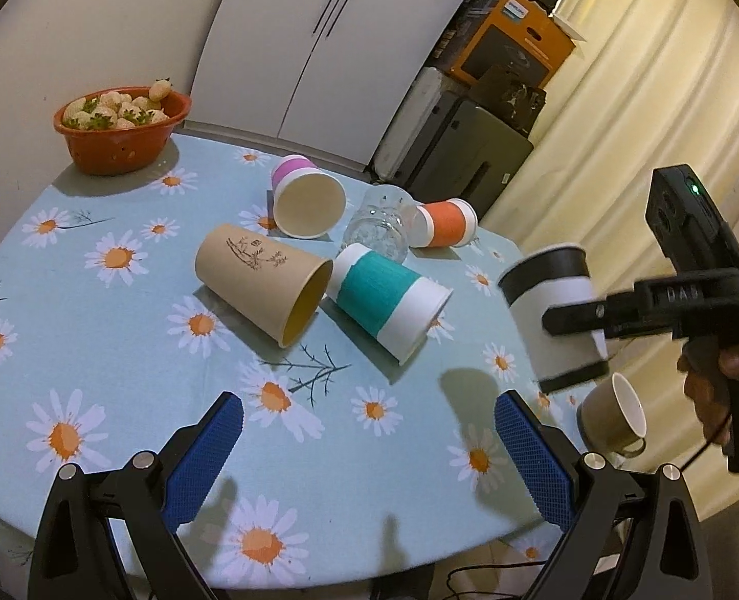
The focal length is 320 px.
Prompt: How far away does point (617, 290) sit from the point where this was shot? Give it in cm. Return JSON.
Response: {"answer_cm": 74.0}

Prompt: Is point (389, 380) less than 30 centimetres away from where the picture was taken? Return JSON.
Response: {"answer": true}

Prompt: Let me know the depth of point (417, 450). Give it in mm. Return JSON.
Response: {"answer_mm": 217}

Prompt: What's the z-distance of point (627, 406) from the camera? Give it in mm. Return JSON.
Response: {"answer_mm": 314}

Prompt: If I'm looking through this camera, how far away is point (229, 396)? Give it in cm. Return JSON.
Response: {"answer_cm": 10.1}

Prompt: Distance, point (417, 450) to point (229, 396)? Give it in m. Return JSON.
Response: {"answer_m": 0.165}

